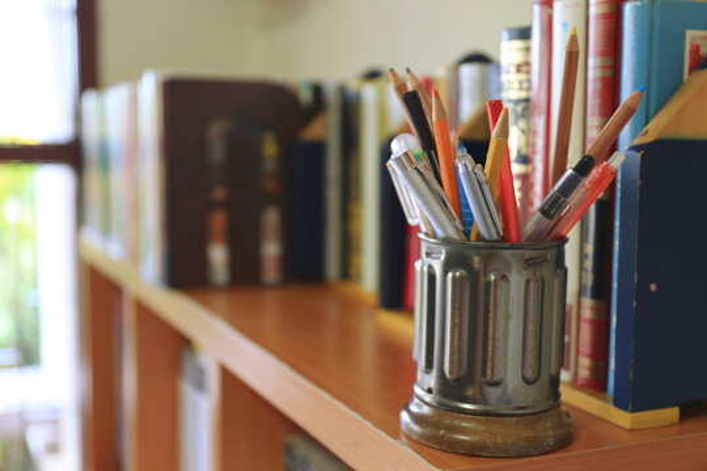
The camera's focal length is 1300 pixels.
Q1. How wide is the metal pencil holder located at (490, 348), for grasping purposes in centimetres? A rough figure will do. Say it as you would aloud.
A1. Seven centimetres.

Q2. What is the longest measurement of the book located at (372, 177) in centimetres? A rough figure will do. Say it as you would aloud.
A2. Eighteen centimetres.

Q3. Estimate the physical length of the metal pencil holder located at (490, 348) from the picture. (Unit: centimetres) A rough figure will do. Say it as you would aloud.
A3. Eleven centimetres.

